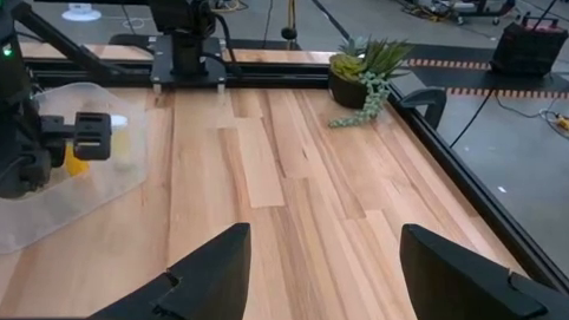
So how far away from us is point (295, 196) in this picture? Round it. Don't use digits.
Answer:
Forty-eight centimetres
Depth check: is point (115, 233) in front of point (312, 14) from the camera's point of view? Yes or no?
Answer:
Yes
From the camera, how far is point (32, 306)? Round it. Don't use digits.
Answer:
Thirty-three centimetres
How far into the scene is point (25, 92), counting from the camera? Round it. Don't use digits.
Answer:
Thirty-three centimetres
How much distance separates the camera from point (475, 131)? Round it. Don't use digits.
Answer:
Two hundred forty-one centimetres
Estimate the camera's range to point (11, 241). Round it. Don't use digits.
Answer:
Thirty-seven centimetres
